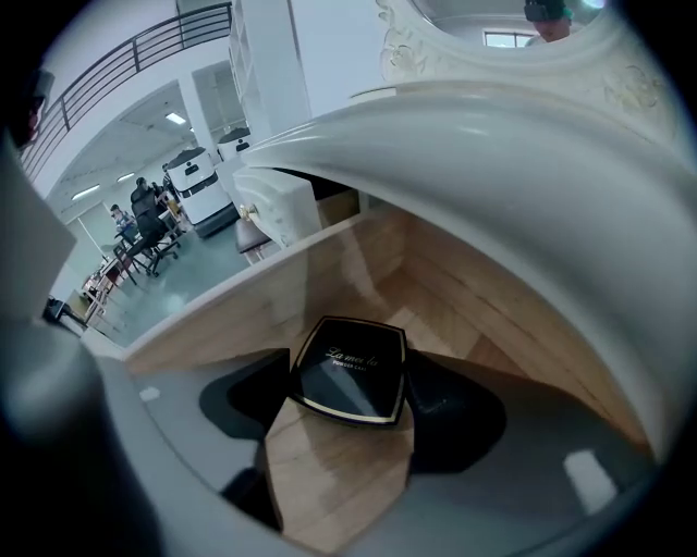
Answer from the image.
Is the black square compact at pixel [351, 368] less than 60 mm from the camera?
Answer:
no
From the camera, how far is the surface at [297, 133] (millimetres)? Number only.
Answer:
81
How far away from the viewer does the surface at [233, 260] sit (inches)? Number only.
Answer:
52.8
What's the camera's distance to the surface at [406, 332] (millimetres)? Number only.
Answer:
126
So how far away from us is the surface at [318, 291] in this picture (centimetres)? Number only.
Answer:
12.3
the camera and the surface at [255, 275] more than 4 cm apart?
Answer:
yes
